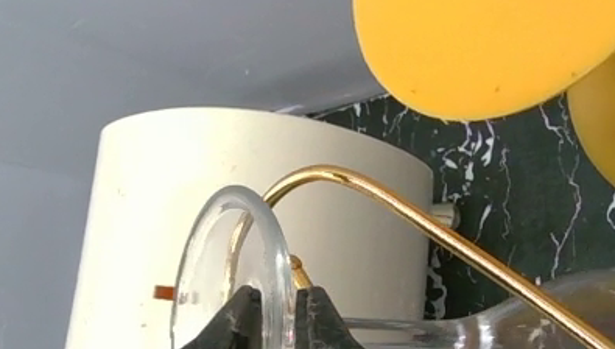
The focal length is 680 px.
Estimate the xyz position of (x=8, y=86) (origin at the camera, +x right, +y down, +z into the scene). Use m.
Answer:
(-0.298, -0.087, 0.679)

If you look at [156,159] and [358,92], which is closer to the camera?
[156,159]

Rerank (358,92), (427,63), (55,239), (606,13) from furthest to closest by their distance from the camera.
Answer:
(55,239)
(358,92)
(427,63)
(606,13)

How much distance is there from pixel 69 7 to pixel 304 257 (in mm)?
297

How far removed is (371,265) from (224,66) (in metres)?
0.28

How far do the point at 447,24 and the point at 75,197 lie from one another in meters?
0.92

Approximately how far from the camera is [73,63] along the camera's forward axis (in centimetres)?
62.8

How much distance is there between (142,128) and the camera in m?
0.41

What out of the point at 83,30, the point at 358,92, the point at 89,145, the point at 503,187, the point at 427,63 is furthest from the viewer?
the point at 89,145

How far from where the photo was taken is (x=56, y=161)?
911 millimetres

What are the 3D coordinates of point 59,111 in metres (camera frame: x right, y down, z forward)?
(-0.270, -0.068, 0.741)

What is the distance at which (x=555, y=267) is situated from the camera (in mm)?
466

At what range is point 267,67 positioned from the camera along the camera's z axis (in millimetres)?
616

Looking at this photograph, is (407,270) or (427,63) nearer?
(427,63)

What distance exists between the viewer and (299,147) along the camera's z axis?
1.273 feet

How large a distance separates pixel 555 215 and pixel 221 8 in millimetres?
289

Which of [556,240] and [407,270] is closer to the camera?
[407,270]

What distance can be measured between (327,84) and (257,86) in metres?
0.07

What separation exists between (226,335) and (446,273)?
1.441 ft

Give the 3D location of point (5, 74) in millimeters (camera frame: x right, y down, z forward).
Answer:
(-290, -96, 654)

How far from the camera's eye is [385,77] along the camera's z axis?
14.2cm

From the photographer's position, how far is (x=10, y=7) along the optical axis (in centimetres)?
53.7

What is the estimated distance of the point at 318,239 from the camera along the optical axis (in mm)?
385
